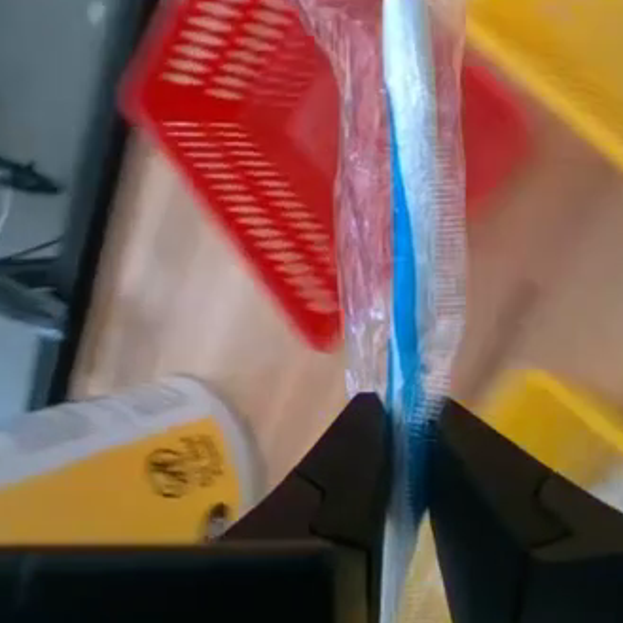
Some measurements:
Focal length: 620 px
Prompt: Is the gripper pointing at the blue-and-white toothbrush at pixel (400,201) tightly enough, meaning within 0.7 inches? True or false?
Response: false

